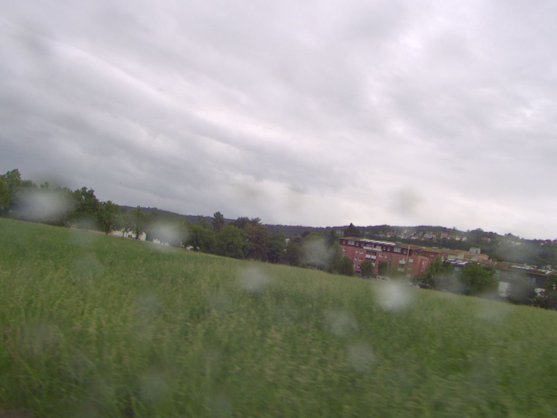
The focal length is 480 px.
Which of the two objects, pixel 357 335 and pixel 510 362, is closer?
pixel 510 362

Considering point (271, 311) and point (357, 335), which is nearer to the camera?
point (357, 335)

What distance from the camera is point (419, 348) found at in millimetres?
6898

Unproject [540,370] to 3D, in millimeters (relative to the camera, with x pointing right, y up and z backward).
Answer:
(3180, -1882, -5647)

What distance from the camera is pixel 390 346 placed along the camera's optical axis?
6.42 metres

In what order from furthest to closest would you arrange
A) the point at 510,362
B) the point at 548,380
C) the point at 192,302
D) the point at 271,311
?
the point at 192,302 > the point at 271,311 > the point at 548,380 > the point at 510,362

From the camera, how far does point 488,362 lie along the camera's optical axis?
5.90m

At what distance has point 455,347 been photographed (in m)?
5.78

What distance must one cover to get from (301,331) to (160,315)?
2109 millimetres

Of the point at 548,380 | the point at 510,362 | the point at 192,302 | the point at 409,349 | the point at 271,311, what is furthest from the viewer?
the point at 192,302

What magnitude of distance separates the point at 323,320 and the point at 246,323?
72.1 inches

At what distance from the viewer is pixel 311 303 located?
1020 cm

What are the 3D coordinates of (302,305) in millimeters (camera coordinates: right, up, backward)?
(525, -1989, -10087)

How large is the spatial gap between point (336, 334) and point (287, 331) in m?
0.89

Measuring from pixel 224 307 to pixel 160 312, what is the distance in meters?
1.03

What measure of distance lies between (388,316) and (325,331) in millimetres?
2341

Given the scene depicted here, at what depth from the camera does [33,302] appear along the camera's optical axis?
5.65 metres

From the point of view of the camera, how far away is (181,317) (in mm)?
6802

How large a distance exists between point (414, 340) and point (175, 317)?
3.64 meters

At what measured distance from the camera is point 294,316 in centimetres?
864

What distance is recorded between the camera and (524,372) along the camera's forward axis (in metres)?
5.90

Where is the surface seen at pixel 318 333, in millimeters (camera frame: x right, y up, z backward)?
(627, -1838, -7203)

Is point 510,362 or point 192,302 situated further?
point 192,302
